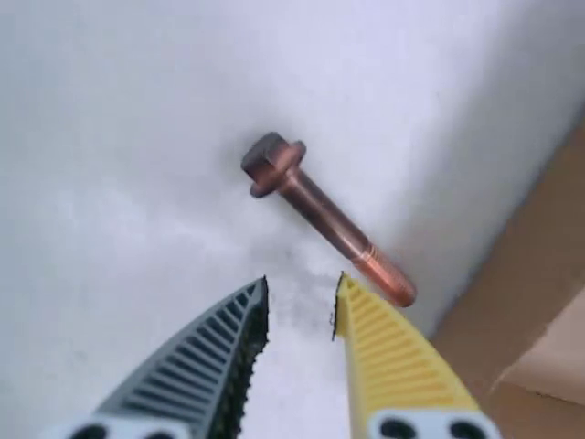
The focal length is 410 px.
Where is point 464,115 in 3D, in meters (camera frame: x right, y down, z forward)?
(0.047, -0.026, 0.109)

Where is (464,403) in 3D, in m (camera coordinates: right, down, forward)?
(0.037, 0.039, 0.085)

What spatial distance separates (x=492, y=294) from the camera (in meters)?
0.127

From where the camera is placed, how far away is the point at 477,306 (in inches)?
5.19

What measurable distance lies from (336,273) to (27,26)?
10.7cm

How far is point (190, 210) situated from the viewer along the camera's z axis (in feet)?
0.407

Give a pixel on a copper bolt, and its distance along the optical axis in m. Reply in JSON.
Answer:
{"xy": [316, 215], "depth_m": 0.119}

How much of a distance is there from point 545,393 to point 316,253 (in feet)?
0.363

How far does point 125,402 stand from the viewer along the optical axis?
83 millimetres

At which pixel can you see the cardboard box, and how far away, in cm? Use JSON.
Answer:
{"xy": [534, 302], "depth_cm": 10.9}

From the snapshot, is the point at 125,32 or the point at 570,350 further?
the point at 570,350

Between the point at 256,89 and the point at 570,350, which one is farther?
the point at 570,350

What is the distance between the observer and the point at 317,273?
13.6 centimetres

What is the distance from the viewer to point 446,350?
14.0 cm

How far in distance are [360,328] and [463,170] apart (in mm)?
53

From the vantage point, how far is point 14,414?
0.185 m

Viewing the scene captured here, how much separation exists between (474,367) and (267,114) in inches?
3.73

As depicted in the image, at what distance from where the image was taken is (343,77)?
0.339 feet
